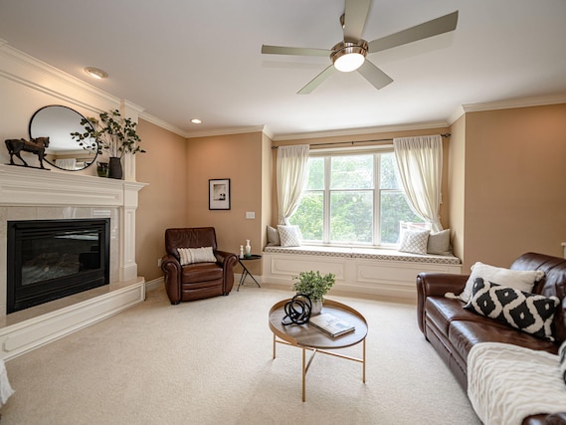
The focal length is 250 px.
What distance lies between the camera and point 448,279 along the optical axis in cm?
250

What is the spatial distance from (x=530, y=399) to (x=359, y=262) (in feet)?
9.32

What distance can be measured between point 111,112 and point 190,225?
88.3 inches

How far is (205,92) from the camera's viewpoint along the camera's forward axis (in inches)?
116

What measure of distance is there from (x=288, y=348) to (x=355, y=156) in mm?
3491

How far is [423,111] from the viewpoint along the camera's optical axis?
367 cm

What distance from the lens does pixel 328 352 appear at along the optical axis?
2.11 metres

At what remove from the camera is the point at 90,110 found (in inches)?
113

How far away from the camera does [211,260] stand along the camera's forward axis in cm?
380

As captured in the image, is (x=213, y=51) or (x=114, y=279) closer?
(x=213, y=51)

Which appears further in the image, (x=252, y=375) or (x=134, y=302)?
(x=134, y=302)

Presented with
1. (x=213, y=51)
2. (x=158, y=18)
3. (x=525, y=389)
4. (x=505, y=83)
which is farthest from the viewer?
(x=505, y=83)

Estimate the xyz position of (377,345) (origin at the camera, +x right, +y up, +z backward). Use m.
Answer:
(0.89, -1.27, -2.39)

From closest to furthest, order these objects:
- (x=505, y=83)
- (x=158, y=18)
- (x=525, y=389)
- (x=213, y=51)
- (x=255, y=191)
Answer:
(x=525, y=389), (x=158, y=18), (x=213, y=51), (x=505, y=83), (x=255, y=191)

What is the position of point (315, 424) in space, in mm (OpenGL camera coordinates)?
(190, -1271, -1486)

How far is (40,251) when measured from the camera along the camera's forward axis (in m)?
2.40

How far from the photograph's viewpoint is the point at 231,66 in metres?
2.40

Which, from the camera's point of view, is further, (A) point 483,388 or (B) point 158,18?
(B) point 158,18

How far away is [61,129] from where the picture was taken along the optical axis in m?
2.55

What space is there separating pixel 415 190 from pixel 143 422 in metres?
4.38

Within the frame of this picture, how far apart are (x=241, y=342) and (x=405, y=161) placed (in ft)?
12.2

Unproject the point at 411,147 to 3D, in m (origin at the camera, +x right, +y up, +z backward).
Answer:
(2.10, 1.07, -4.18)

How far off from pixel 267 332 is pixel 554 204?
3.86 metres
